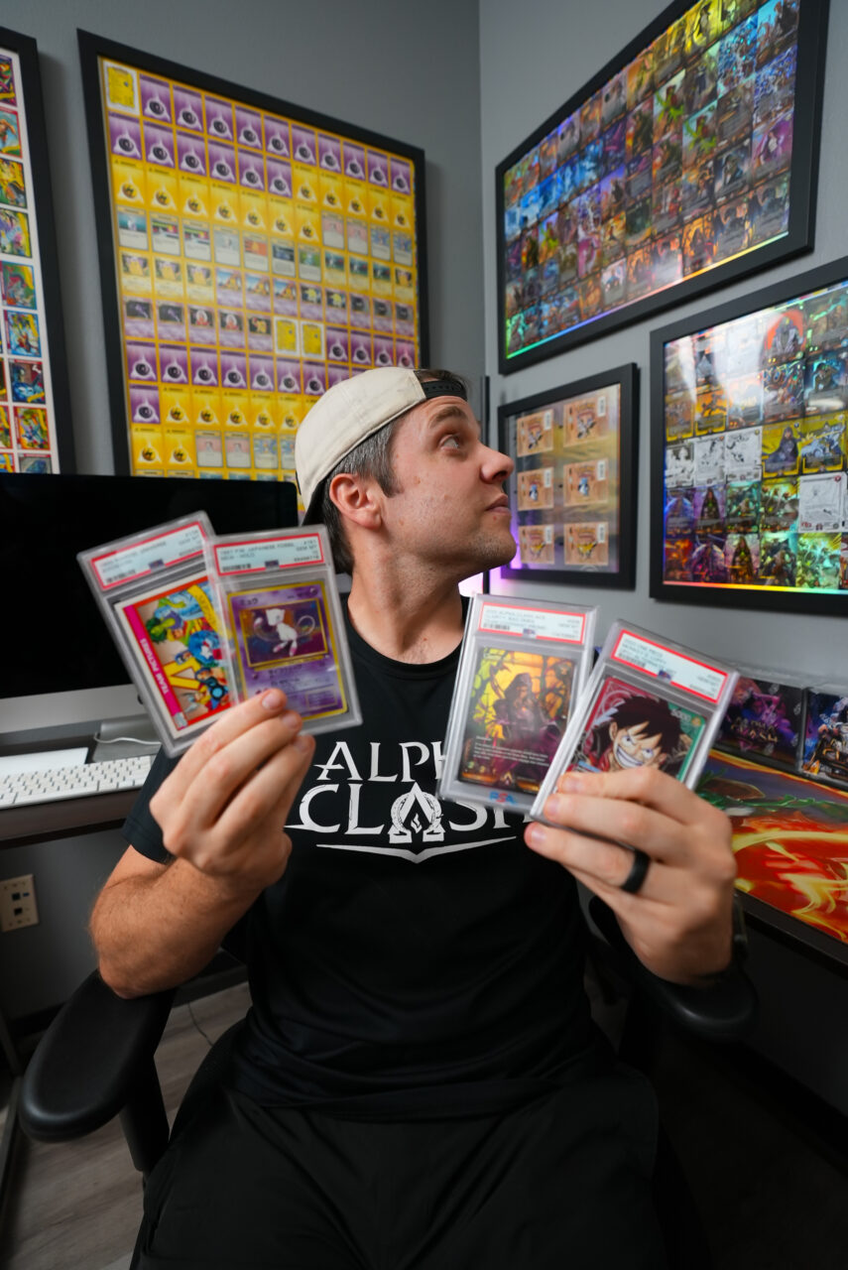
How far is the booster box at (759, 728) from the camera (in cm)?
93.7
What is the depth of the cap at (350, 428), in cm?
64.1
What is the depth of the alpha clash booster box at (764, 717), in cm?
93.7
